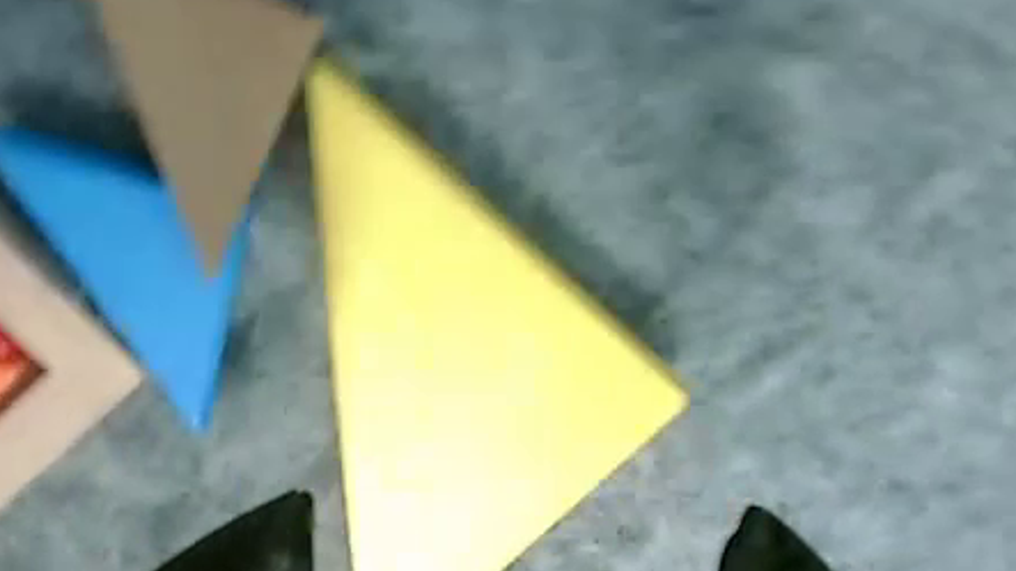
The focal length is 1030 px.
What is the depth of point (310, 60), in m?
0.129
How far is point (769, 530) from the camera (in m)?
0.112
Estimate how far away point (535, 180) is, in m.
0.141
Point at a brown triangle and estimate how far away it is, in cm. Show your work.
Pixel: (209, 51)
Edges: (129, 89), (312, 16)
Apparent size = sqrt((312 - 129)^2 + (89 - 16)^2) = 197 px
Real size: about 2.4 cm
Distance from the camera = focal length * real size / apparent size = 1030 * 2.4 / 197 = 12.5 cm
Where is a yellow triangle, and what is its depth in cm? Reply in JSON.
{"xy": [494, 390], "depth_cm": 14.3}
